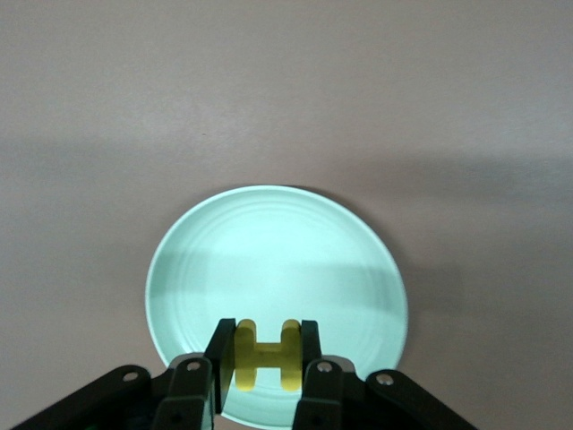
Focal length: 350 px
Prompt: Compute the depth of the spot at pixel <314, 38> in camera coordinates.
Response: It's about 24.5 centimetres away.

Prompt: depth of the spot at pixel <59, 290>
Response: Its depth is about 31.0 centimetres.

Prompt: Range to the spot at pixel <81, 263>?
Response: I'd estimate 30.2 centimetres.

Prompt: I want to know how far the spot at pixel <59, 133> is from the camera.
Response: About 28.1 centimetres.

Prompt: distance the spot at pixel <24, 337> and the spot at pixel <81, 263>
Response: approx 10.1 centimetres

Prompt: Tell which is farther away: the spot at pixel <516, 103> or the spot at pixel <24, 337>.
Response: I'd go with the spot at pixel <24, 337>.

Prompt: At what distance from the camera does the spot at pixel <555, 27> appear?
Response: Close to 22.7 centimetres.

